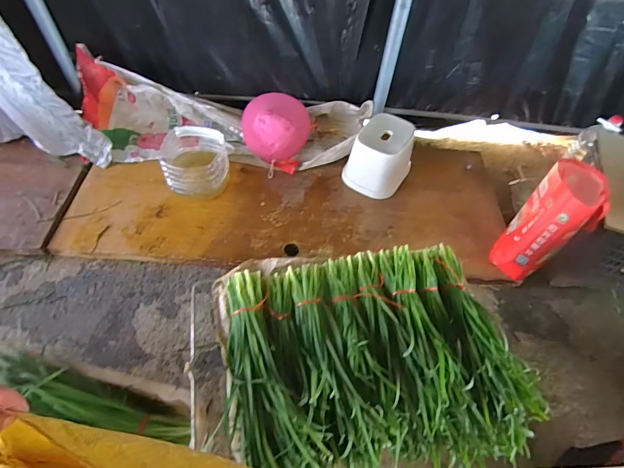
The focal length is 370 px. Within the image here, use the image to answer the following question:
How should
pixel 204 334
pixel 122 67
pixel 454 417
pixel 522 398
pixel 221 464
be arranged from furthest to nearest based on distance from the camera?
pixel 122 67
pixel 204 334
pixel 522 398
pixel 454 417
pixel 221 464

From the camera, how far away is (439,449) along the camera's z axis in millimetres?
780

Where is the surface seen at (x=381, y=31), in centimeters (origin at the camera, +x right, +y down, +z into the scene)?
(27.9, -80.9, 147.3)

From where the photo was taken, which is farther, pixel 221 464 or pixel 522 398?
pixel 522 398

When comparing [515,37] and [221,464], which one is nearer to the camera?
[221,464]

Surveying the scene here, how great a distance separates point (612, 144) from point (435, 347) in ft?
3.87

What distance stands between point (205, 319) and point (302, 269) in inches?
21.58

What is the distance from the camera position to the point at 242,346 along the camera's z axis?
0.85m

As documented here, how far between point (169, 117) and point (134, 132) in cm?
19.1

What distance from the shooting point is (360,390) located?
781mm

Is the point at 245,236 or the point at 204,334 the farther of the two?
the point at 245,236

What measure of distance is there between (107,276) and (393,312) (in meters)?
1.09

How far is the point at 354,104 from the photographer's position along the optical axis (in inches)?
67.41

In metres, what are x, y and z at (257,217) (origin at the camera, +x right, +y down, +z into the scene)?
(-0.223, -0.069, 1.519)

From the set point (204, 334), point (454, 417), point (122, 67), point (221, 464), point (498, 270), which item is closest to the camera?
point (221, 464)

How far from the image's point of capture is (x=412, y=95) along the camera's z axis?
1.69 m

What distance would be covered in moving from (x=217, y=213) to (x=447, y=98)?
3.823 ft

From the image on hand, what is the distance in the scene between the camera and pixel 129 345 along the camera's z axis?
1244 mm

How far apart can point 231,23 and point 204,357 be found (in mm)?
1272

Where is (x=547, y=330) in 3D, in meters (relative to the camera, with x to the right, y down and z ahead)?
(0.854, 0.350, 1.335)

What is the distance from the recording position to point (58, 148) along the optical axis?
64.11 inches

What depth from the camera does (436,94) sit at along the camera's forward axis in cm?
168.7

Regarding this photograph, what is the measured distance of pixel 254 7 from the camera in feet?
4.58
